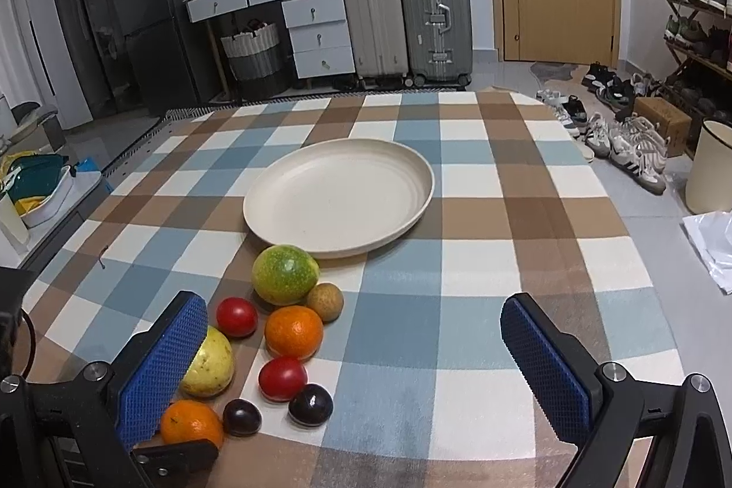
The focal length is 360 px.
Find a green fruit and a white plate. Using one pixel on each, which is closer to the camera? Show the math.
Green fruit: pixel (284, 273), depth ≈ 26.2 cm
White plate: pixel (345, 197), depth ≈ 39.9 cm
Depths: 26.2 < 39.9
Closer to the camera: green fruit
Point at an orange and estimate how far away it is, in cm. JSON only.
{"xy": [294, 331], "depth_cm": 22.8}
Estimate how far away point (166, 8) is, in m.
1.858
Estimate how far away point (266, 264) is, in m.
0.266
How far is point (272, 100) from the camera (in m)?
2.181
